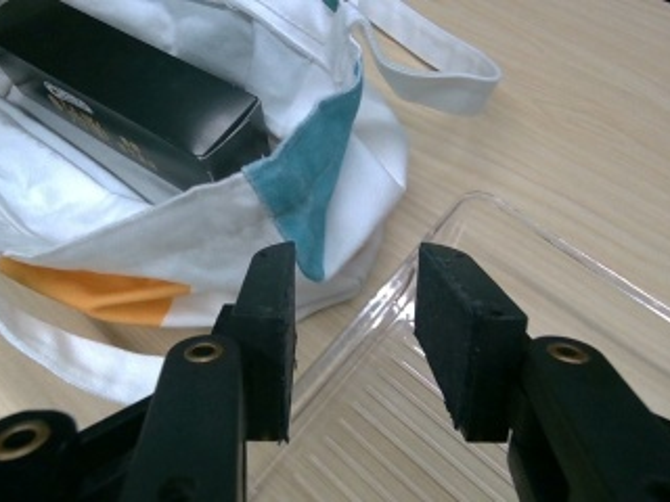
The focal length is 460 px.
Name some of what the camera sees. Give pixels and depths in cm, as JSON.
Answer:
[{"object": "bag", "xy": [135, 241], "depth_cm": 17.0}]

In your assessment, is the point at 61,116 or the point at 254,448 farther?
the point at 61,116

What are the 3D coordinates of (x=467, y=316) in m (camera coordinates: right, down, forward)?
(0.022, 0.011, 0.076)

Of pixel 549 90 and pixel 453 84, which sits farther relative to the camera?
pixel 549 90

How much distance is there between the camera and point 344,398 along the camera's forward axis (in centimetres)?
21.7

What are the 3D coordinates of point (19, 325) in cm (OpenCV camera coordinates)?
(-12.7, 3.0, 17.7)

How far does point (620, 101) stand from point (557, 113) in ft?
0.157

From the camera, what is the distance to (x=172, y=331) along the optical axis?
0.229 m

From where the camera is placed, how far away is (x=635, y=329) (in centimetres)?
23.9

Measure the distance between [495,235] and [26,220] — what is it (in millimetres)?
255

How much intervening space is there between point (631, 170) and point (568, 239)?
0.238ft

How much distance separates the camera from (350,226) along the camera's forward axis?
0.195 m

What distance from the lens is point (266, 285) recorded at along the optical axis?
84 millimetres

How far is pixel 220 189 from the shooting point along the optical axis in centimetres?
15.5

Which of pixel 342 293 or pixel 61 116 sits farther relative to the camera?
pixel 61 116

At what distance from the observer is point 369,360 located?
22.7 cm

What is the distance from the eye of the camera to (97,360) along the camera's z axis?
0.185 meters

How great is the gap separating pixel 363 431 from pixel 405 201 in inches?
5.24
